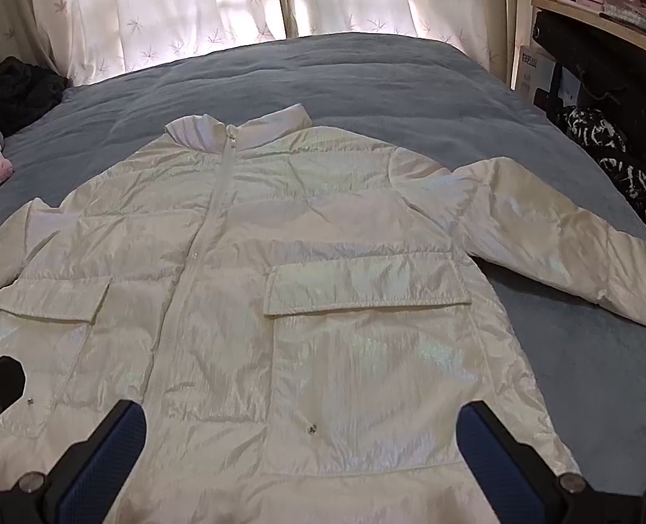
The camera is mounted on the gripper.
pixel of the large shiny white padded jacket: (251, 291)
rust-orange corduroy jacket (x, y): No rust-orange corduroy jacket in this image.
